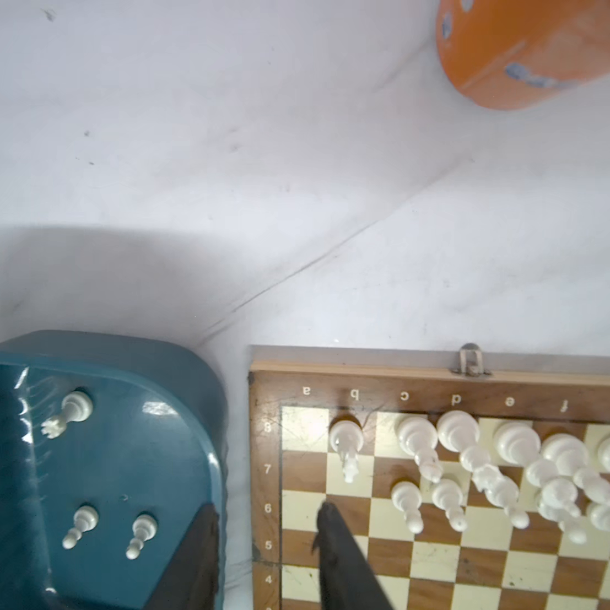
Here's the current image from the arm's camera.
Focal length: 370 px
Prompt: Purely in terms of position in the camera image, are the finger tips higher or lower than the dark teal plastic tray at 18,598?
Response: In the camera image, the finger tips appear higher than the dark teal plastic tray at 18,598.

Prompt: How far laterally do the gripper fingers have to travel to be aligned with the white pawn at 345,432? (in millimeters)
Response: It comes to 45 mm right.

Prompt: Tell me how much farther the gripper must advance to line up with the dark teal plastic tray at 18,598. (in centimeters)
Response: Estimated 8.7 cm.

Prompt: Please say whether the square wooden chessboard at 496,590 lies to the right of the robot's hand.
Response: Yes.

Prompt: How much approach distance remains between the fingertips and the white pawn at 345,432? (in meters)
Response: Close to 0.087 m.

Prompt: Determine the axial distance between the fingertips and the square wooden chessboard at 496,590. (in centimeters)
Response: The square wooden chessboard at 496,590: 6.1 cm.

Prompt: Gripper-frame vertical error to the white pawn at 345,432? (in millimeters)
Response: Shift 54 mm down.

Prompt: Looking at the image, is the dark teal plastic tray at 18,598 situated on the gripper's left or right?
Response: The dark teal plastic tray at 18,598? left.

